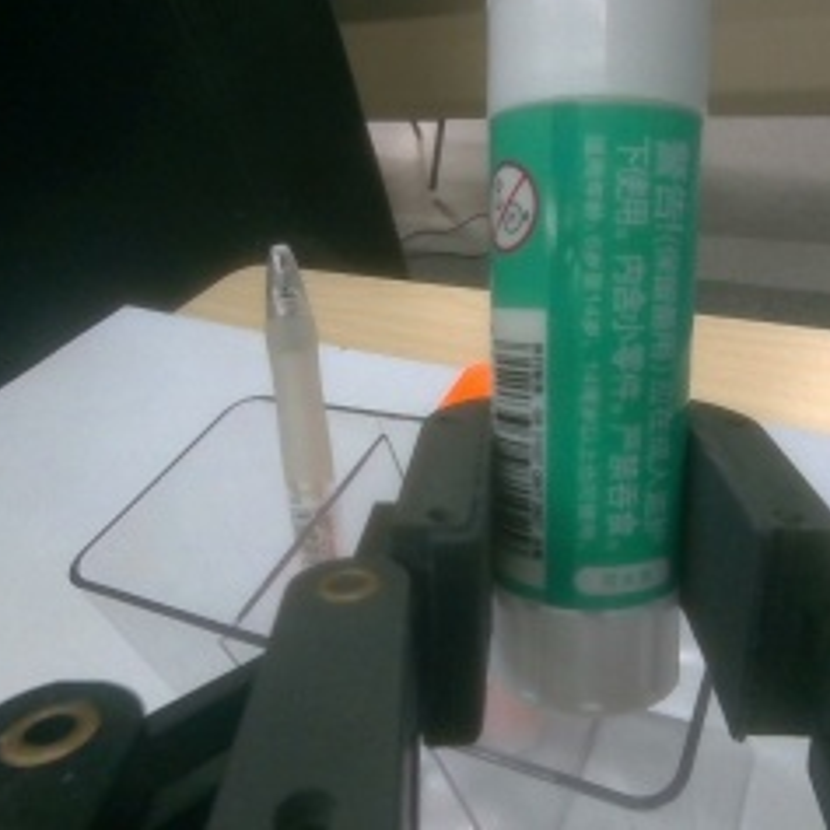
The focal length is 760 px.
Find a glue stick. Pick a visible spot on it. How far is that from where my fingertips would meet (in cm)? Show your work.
Where the fingertips would meet: at (577, 454), depth: about 11.2 cm
Glue stick: at (593, 306), depth: about 7.2 cm
Forward = object depth - fingertip depth = 7.2 - 11.2 = -4.0 cm
Right of the fingertips: about -0.2 cm
Down from the fingertips: about -1.6 cm
Straight-line distance = sqrt(forward^2 + right^2 + down^2) = sqrt((-4.0)^2 + (-0.2)^2 + (-1.6)^2) = 4.3 cm
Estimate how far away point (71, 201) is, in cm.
99.6
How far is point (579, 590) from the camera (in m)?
0.08
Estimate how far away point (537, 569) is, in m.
0.08
